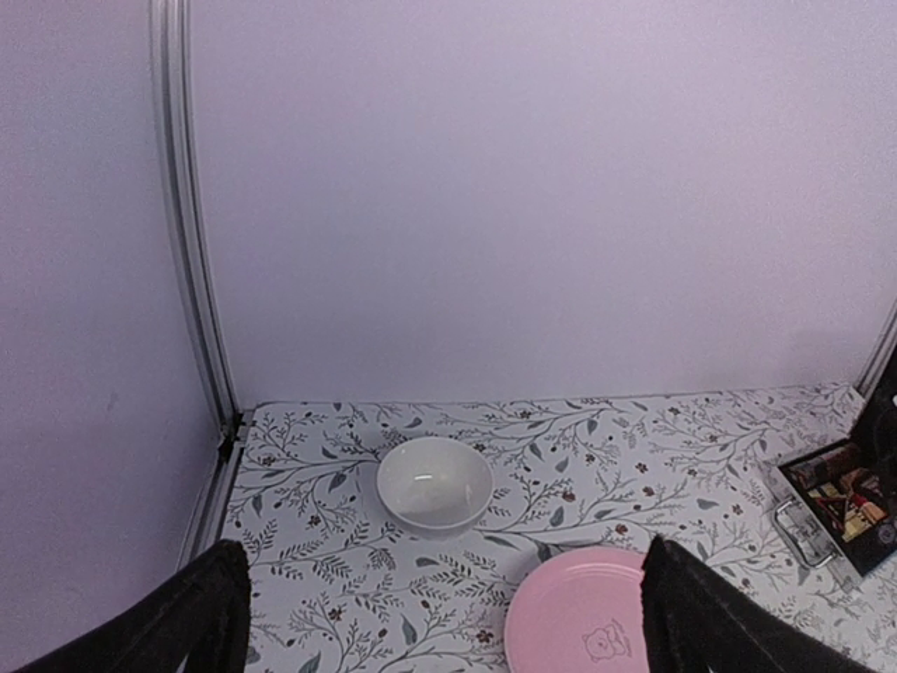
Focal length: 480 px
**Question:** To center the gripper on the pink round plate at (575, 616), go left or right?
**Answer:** right

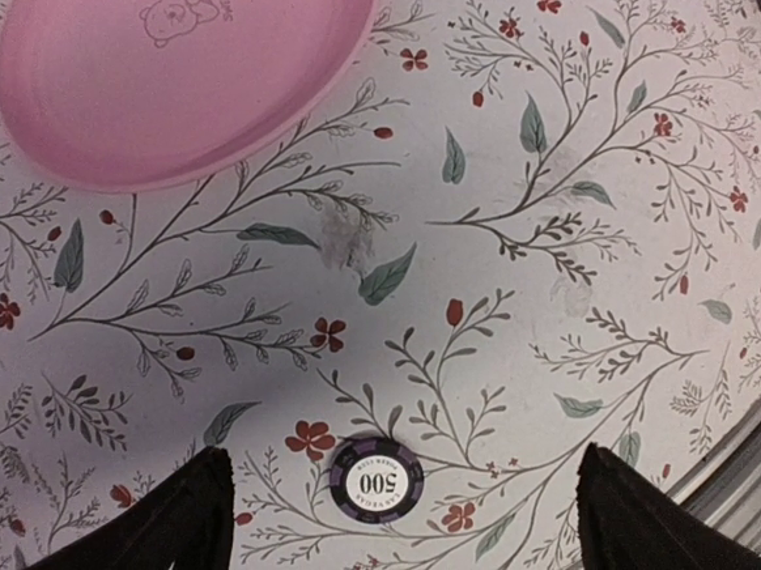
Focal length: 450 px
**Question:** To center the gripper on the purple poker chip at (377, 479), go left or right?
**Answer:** left

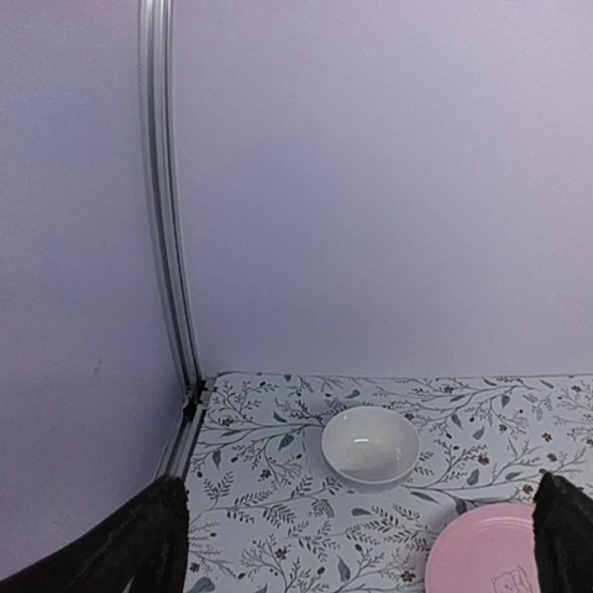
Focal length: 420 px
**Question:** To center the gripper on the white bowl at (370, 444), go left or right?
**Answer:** right

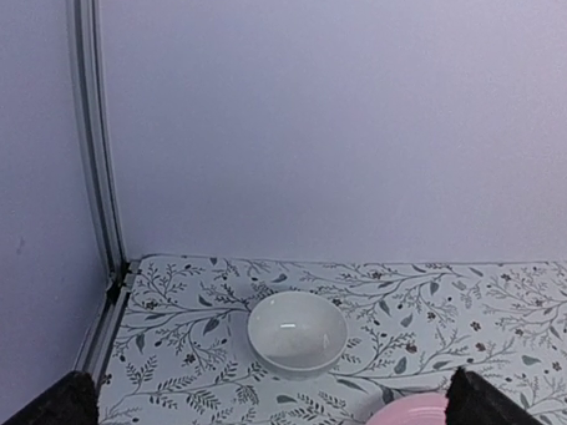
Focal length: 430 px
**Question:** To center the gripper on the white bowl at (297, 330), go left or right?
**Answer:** right

